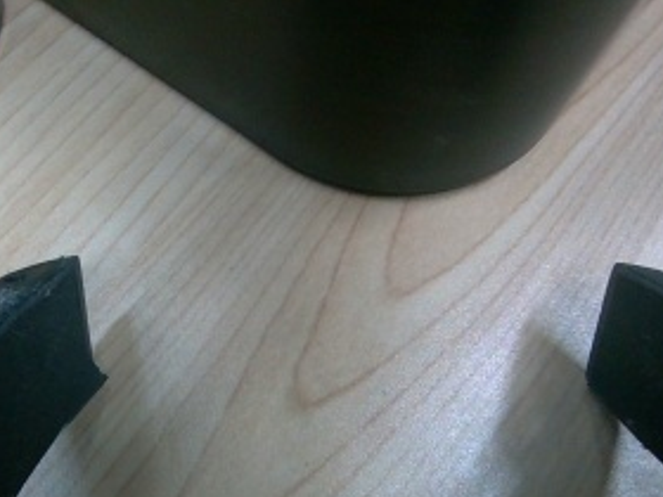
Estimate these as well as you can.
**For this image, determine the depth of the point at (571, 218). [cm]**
11.4 centimeters

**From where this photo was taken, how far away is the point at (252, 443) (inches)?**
3.5 inches

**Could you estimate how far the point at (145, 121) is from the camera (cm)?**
11.7 centimeters

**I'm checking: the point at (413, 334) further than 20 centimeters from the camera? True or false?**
false

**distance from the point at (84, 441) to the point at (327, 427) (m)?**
0.043 meters

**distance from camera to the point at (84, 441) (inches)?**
3.4 inches

